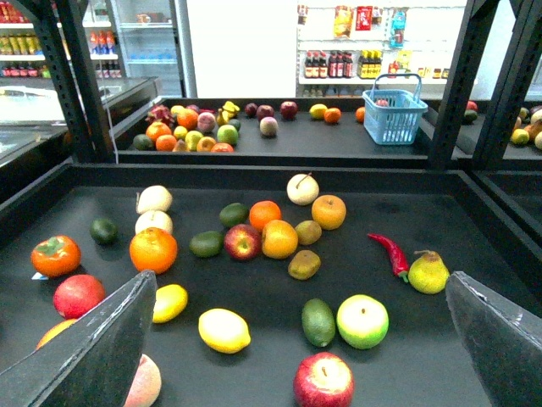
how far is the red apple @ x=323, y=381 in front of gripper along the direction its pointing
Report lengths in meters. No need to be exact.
0.20

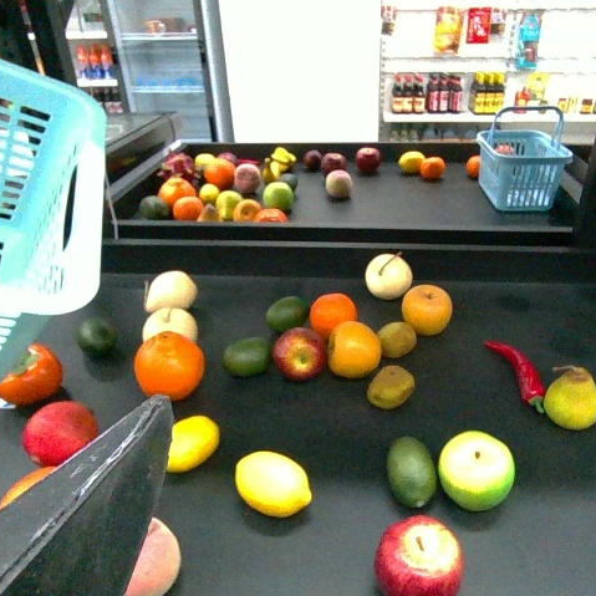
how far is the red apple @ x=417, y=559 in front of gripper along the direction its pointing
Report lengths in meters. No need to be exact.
0.20

